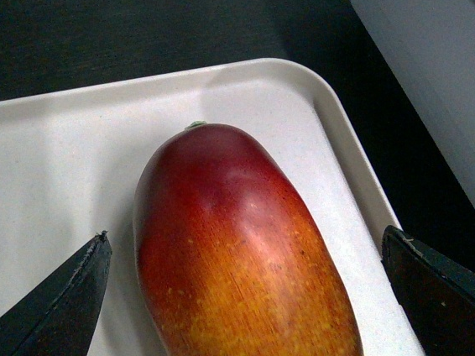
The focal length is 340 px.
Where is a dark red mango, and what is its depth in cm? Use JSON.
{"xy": [240, 247], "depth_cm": 8.9}
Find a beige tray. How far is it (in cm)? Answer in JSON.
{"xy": [39, 163], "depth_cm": 15.9}
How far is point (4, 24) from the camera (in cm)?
20.0
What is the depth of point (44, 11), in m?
0.208
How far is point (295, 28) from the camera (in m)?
0.213
